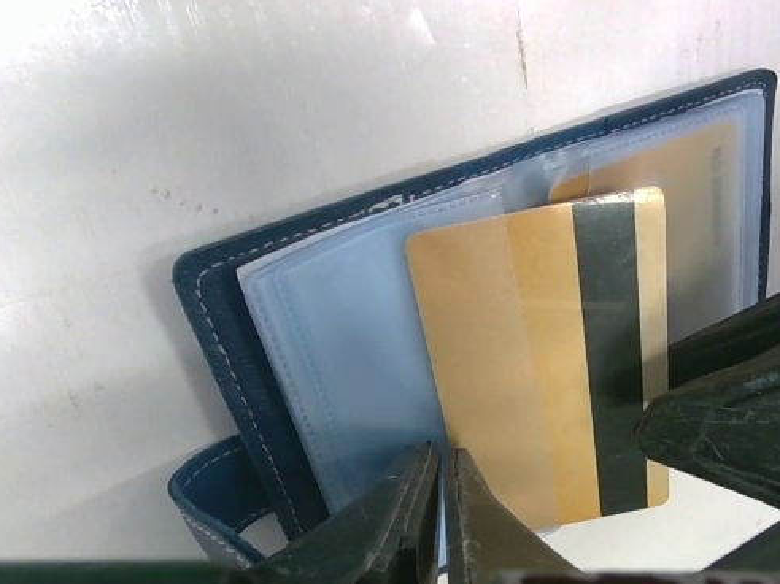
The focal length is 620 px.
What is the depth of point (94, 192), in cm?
10.3
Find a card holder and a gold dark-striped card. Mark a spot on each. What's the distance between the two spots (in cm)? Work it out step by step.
Card holder: at (523, 173), depth ≈ 13.7 cm
Gold dark-striped card: at (540, 300), depth ≈ 14.1 cm
Difference across the image ≈ 2.8 cm
Depth difference = 14.1 − 13.7 = 0.4 cm
Distance = √(difference across the image² + depth difference²) = √(2.8² + 0.4²) = 2.8 cm
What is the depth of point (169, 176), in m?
0.107
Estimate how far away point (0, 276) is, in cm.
10.1
